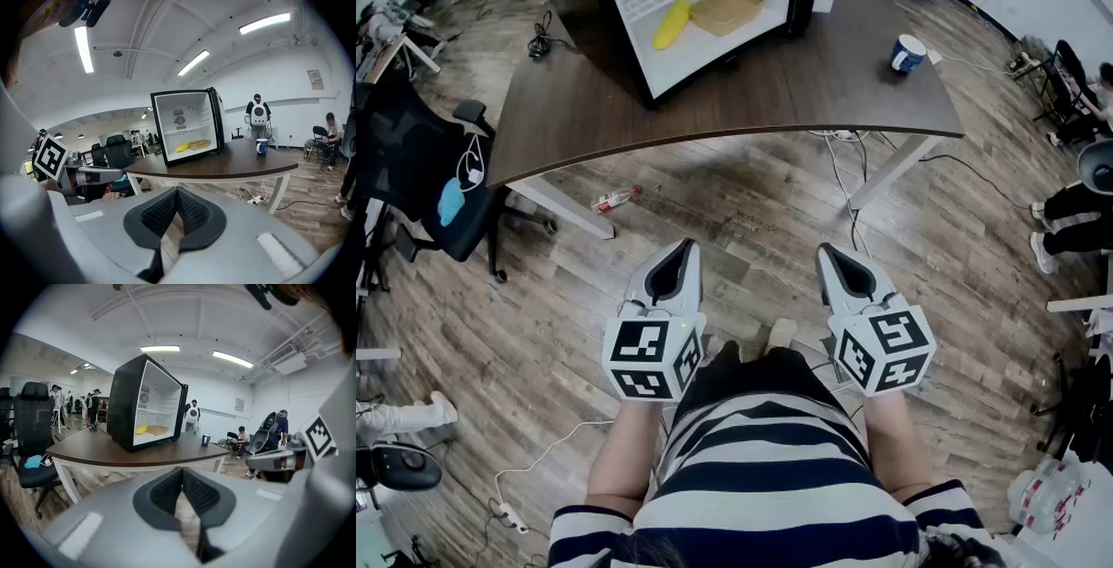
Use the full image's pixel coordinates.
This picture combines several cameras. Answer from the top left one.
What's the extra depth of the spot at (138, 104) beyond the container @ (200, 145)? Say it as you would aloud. Two hundred fifty-nine centimetres.
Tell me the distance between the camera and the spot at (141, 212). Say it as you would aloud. Five centimetres.
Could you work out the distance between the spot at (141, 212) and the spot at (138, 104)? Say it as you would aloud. Three hundred ninety-four centimetres.
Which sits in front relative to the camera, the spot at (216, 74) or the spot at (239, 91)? The spot at (239, 91).
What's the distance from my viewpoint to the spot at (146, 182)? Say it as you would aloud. One hundred seventy-nine centimetres.
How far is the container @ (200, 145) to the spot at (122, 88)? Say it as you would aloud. Three hundred eighty-one centimetres.
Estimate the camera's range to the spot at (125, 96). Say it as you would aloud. Two hundred eighty-four centimetres.
